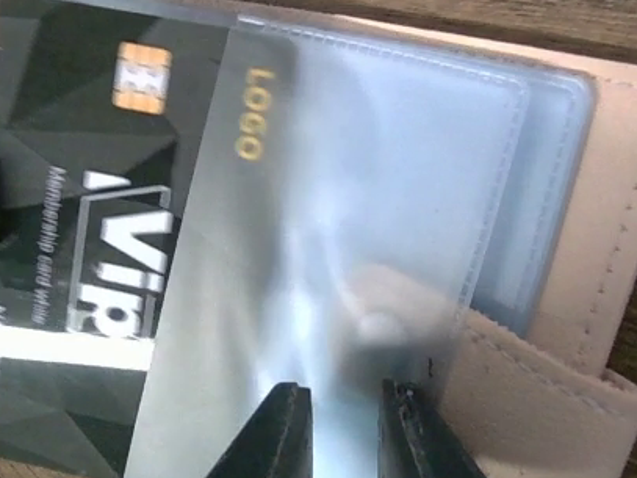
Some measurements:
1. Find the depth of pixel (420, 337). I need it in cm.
roughly 9.1 cm
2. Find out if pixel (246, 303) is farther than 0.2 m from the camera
no
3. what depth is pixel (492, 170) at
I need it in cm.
roughly 8.4 cm
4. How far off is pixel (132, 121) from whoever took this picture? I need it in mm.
roughly 109 mm
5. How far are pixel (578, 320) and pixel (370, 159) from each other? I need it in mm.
roughly 37 mm
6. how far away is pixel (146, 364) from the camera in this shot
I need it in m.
roughly 0.115 m
